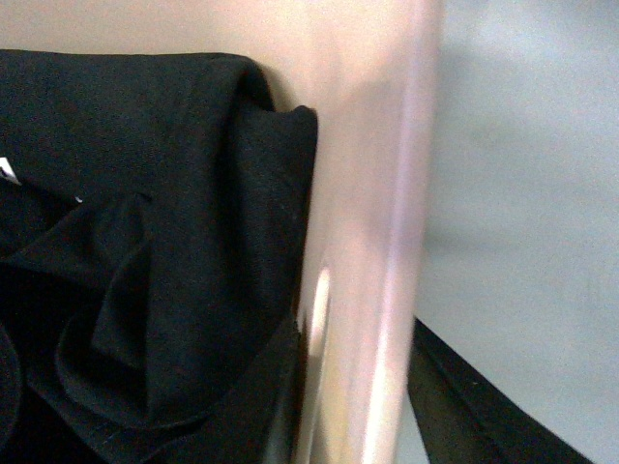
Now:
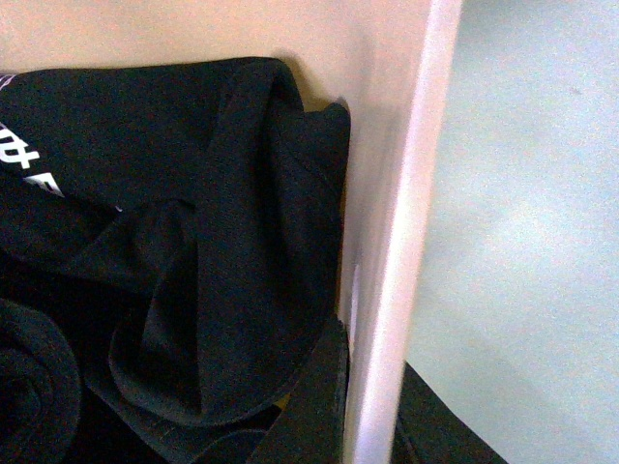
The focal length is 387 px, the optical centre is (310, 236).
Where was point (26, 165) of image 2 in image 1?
out of view
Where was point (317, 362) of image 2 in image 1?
on the gripper
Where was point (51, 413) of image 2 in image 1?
out of view
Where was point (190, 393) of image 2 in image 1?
moved
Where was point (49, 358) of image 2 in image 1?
out of view
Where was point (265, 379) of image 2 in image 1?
moved
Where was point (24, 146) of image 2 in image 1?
out of view
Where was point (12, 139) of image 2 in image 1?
out of view
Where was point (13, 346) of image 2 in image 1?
out of view
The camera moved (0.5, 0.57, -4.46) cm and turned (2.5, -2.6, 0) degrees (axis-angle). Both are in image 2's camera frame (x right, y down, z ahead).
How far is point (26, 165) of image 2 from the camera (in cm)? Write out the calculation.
Same point in image 1: out of view, so can't triangulate
Estimated depth ≈ 23.0 cm
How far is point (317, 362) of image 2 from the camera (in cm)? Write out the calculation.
Same point in image 1: it moves with the camera, so can't triangulate
Estimated depth ≈ 7.8 cm
